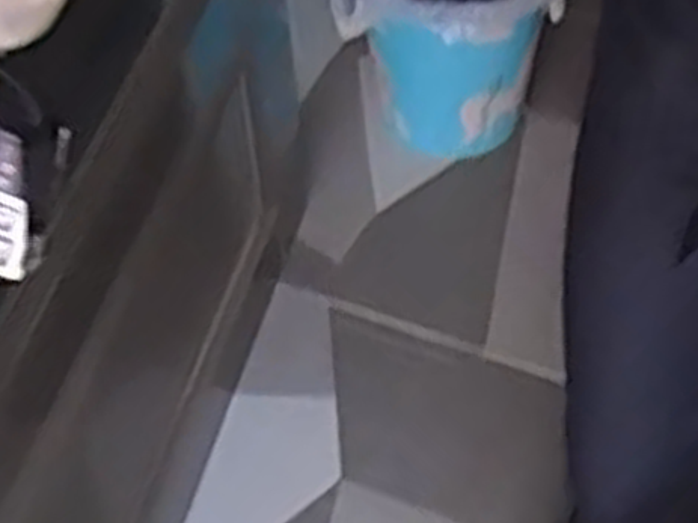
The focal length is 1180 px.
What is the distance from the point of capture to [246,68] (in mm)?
1179

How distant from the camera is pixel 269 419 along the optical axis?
1.304 m

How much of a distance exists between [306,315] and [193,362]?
0.791 feet

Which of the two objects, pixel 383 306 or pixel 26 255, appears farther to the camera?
pixel 383 306

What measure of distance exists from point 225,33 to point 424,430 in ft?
1.536

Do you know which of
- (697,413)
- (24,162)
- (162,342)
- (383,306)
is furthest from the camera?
(383,306)

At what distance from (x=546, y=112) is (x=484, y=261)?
0.788 ft

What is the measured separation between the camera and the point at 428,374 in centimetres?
132.5

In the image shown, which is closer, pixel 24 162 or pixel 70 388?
pixel 24 162

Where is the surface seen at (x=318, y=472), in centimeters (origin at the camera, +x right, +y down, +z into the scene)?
(-3.2, 22.7, 125.9)

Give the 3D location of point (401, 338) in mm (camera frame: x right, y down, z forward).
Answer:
(61, 90, 1366)

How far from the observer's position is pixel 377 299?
1.407 m

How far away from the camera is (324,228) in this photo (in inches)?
57.78

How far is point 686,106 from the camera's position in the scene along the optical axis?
545mm

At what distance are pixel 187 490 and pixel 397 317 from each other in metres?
0.327

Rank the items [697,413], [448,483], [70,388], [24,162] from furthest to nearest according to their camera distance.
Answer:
[448,483], [70,388], [697,413], [24,162]

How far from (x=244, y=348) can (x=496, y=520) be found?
0.351 meters

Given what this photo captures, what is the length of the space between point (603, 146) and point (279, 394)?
759 millimetres

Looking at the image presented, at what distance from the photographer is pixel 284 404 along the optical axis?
1317mm

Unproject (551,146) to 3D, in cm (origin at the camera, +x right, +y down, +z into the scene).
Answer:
(25.5, -14.3, 149.6)

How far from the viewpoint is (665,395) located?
2.175 ft

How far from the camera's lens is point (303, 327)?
1.386 meters

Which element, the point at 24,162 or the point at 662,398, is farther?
the point at 662,398
